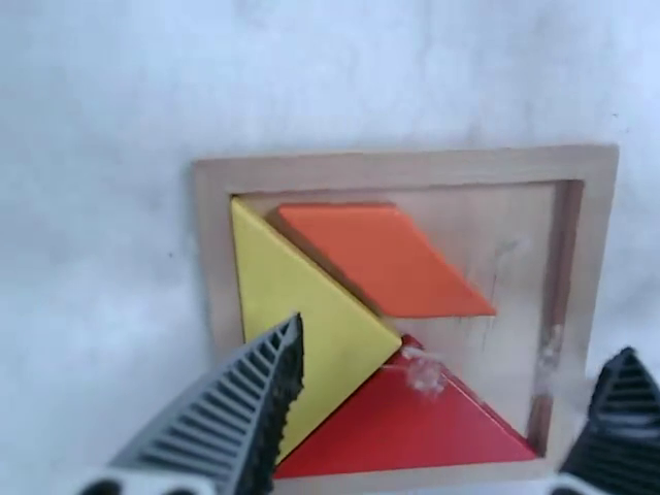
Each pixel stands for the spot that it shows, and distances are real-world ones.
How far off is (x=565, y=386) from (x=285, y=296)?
4.14 inches

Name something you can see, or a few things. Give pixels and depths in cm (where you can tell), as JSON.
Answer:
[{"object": "tray floor", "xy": [516, 259], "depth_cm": 15.0}, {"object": "red triangle", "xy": [413, 423], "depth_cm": 15.9}, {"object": "yellow triangle", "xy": [300, 310]}, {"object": "orange parallelogram", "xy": [387, 259], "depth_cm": 14.2}]

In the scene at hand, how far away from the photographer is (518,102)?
0.448ft

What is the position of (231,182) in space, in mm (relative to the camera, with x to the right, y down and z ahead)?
(-28, -19, 133)

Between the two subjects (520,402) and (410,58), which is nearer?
(410,58)

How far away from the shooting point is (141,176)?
13.5 cm

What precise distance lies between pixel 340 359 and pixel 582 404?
0.09 metres

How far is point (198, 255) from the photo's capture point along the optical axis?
5.62 inches

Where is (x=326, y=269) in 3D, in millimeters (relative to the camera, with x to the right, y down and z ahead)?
(-1, 7, 142)

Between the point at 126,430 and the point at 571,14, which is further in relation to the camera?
the point at 126,430

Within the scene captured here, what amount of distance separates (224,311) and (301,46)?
0.08m

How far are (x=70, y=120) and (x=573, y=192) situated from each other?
0.15 meters

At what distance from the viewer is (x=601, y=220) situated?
0.15 meters

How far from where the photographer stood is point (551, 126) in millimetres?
139

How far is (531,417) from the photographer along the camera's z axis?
169mm

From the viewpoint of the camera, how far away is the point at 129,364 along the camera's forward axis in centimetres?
15.2

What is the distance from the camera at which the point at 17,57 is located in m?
0.12

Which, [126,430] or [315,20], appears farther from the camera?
[126,430]
